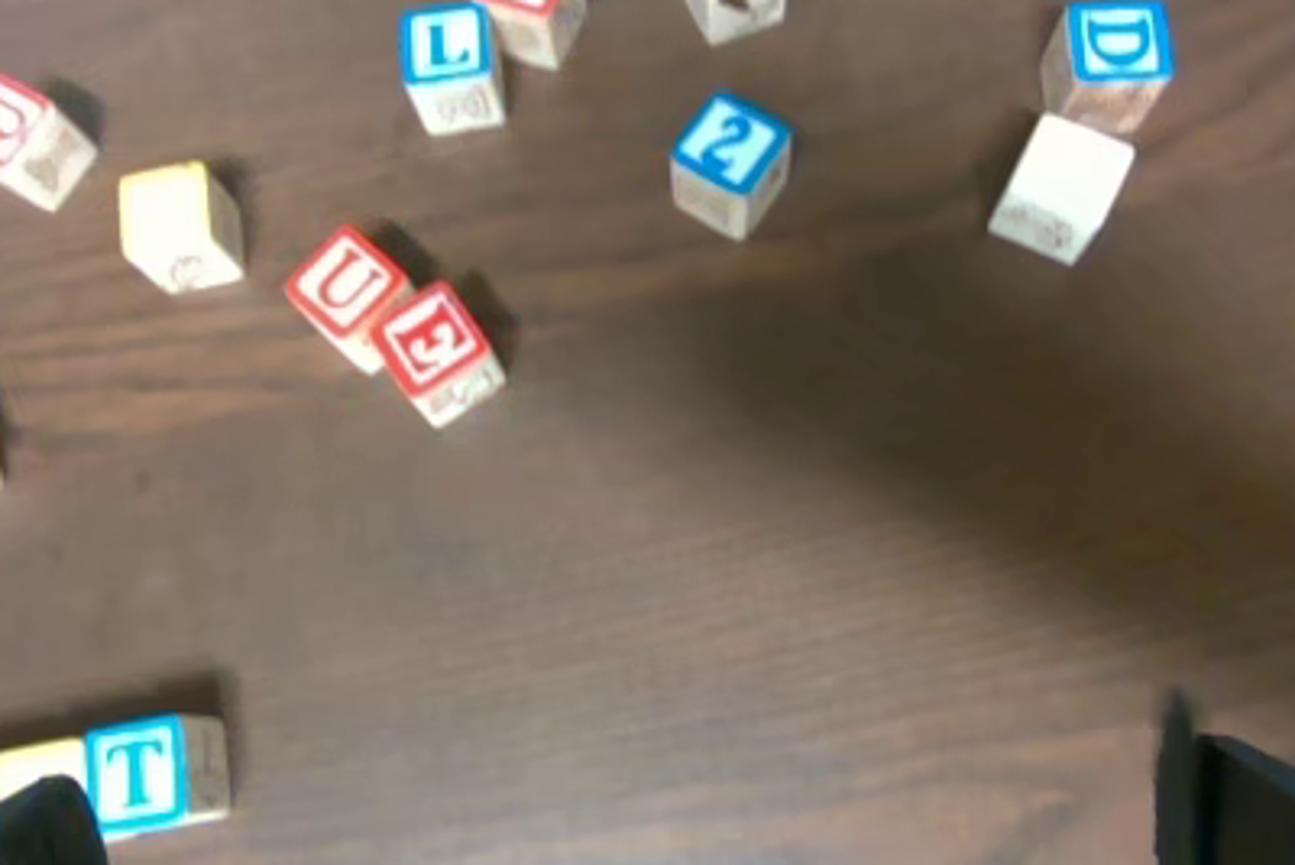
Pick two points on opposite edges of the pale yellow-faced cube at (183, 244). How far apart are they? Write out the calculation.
Actual size ≈ 4.2 cm
Endpoints: (170, 165), (191, 290)
Size in the image = √((191 - 170)² + (290 - 165)²) = 127 px
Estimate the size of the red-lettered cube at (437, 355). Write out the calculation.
Actual size ≈ 3.9 cm
Endpoints: (405, 307), (472, 406)
Size in the image = √((472 - 405)² + (406 - 307)²) = 120 px
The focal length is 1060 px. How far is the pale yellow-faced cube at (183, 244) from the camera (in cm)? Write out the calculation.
Depth = focal length × actual size / size in the image = 1060 × 4.2 / 127 = 35.1 cm
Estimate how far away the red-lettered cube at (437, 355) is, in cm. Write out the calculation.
Depth = focal length × actual size / size in the image = 1060 × 3.9 / 120 = 34.5 cm
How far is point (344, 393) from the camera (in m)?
0.361
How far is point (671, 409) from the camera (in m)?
0.349
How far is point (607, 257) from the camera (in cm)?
36.6
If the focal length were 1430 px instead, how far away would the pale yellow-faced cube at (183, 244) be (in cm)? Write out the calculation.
Depth = focal length × actual size / size in the image = 1430 × 4.2 / 127 = 47.3 cm
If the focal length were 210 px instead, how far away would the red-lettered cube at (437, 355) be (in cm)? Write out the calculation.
Depth = focal length × actual size / size in the image = 210 × 3.9 / 120 = 6.8 cm
